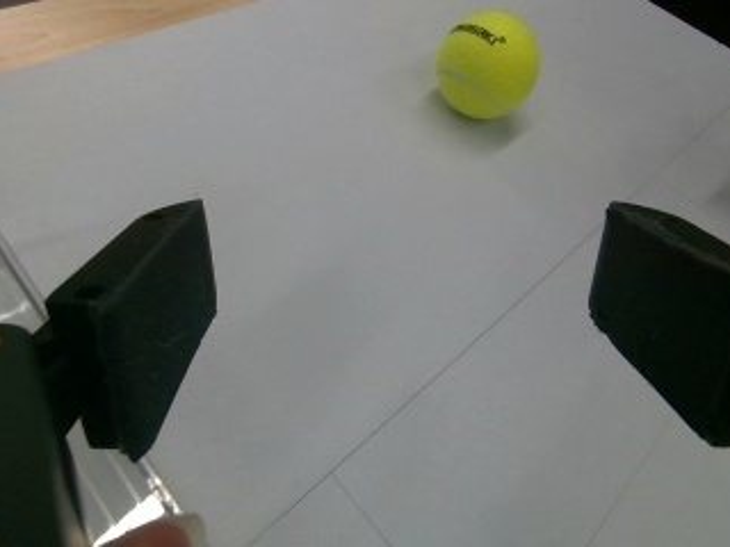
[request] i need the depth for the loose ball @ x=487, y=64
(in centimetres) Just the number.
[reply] 30.0
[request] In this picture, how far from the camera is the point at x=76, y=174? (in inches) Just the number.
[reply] 10.3
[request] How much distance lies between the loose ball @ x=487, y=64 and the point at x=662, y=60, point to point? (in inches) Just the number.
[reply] 10.0
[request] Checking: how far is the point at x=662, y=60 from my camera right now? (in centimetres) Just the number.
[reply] 44.5
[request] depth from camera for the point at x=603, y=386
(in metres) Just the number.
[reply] 0.246
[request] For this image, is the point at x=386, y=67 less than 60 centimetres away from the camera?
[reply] Yes.
